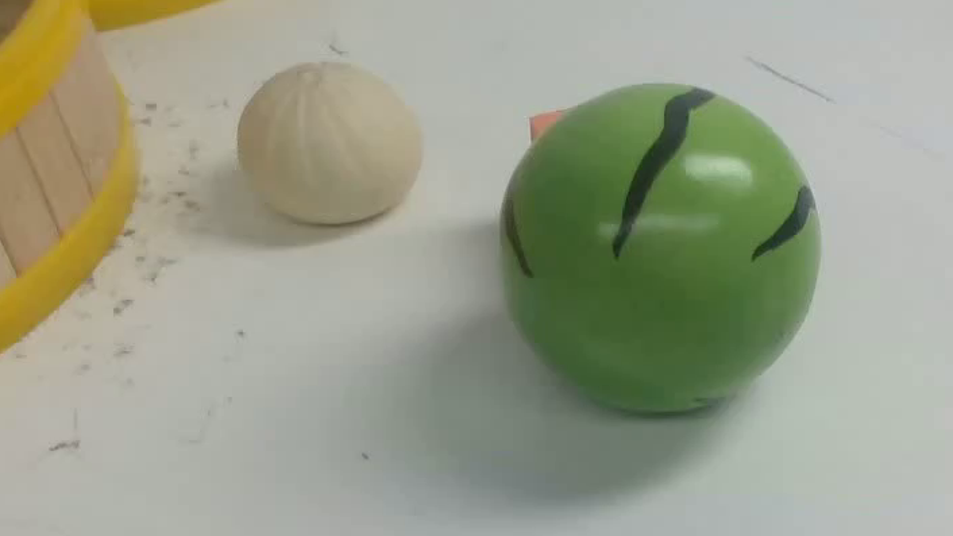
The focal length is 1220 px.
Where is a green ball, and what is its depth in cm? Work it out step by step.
Pixel: (662, 227)
Endpoints: (660, 84), (660, 412)
Apparent size = 412 − 84 = 328 px
True size ≈ 7.4 cm
Depth = focal length × true size / apparent size = 1220 × 7.4 / 328 = 27.5 cm
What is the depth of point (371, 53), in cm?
44.4
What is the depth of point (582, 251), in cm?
25.9
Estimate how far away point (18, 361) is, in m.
0.329
